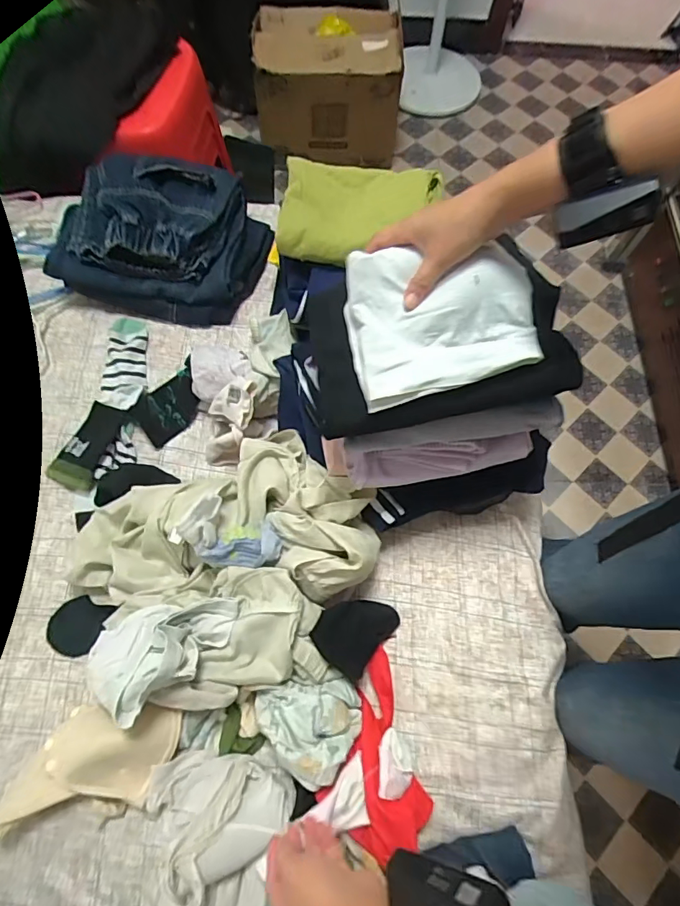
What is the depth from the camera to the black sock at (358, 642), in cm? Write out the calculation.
Edges: (390, 606), (341, 674)
Real size across the line of sight ≈ 10.6 cm
Size in pixels = √((390 - 341)² + (674 - 606)²) = 84 px
Focal length ≈ 480 px
Distance from the camera = focal length × real size / size in pixels = 480 × 10.6 / 84 = 60.6 cm
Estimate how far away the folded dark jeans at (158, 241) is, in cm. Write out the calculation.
Edges: (69, 206), (262, 274)
Real size across the line of sight ≈ 33.1 cm
Size in pixels = √((262 - 69)² + (274 - 206)²) = 205 px
Distance from the camera = focal length × real size / size in pixels = 480 × 33.1 / 205 = 77.5 cm
